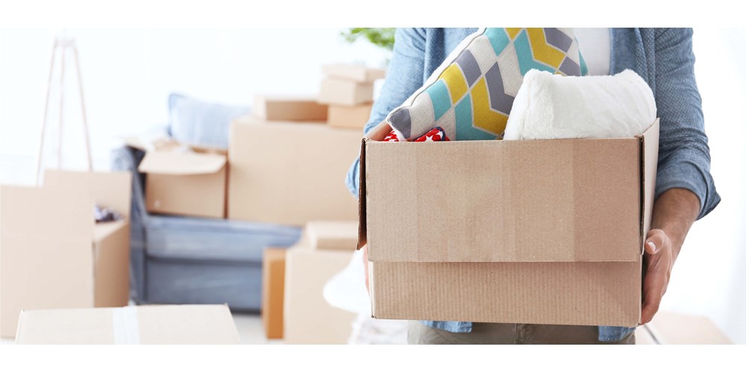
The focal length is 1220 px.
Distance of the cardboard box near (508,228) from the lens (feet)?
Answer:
5.8
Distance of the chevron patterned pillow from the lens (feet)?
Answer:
6.1
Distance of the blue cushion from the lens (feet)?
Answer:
13.7
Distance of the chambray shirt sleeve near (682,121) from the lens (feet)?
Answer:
6.7
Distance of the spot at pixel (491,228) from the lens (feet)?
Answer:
5.8
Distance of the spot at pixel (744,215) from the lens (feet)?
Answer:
9.0
